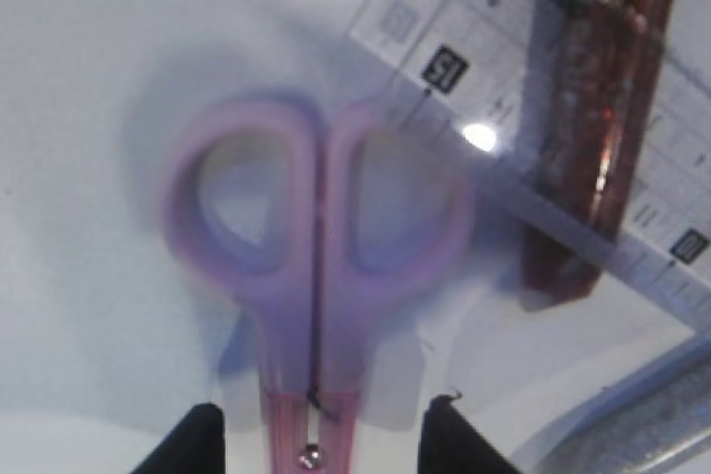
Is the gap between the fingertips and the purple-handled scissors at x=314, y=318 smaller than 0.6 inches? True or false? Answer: false
